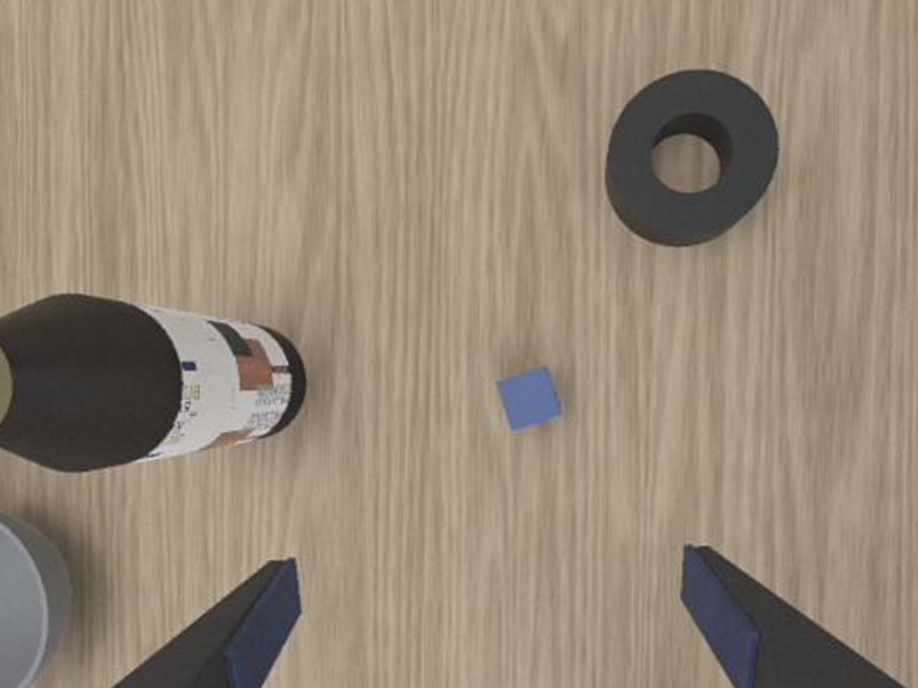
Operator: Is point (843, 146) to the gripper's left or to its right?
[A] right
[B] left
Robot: A
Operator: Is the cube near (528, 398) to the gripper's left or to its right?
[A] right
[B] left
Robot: A
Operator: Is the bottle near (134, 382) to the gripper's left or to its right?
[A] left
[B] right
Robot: A
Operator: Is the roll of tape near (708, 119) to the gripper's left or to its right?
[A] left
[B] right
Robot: B
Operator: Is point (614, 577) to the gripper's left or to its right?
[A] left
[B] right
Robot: B
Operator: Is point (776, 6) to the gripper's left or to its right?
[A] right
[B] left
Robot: A
